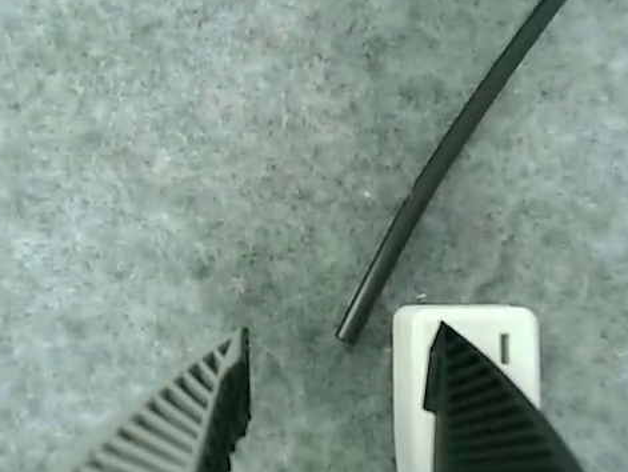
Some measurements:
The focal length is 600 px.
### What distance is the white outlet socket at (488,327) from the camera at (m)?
0.133

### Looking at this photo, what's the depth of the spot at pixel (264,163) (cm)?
15.2

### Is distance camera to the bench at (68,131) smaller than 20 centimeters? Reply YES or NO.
YES.

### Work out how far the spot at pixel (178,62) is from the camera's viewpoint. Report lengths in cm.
15.3

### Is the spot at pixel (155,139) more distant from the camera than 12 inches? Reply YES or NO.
NO.

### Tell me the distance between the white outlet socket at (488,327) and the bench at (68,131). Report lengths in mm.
110

